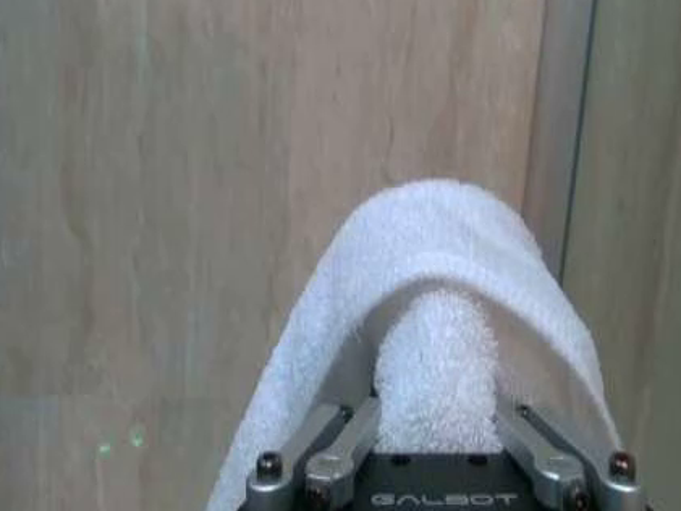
Looking at this photo, what's the depth of point [528, 2]? A rough figure will do.
49 centimeters

Say the depth of point [486, 319]. A rough figure will do.
16 centimeters

How far does the camera sit from point [280, 83]? A rough figure will do.
47 centimeters

In this image, is point [444, 133] over 20 centimeters away from the camera?
yes

What distance separates point [507, 236] from point [280, 83]? A rough figure will do.
33 centimeters

